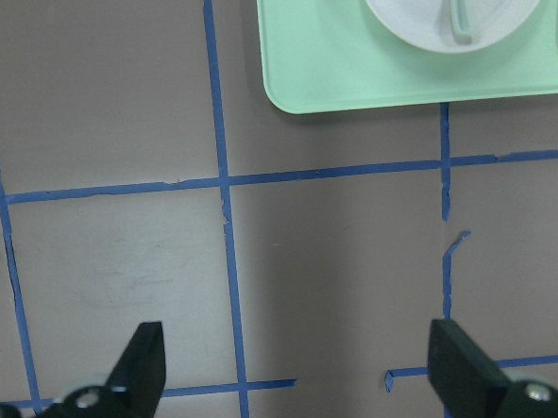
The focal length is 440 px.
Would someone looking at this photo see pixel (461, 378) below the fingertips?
Yes.
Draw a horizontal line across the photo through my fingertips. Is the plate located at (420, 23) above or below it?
Above.
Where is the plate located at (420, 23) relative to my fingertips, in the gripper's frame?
Right by 13.9 cm, up by 17.9 cm, forward by 33.1 cm.
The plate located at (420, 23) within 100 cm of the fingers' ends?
Yes.
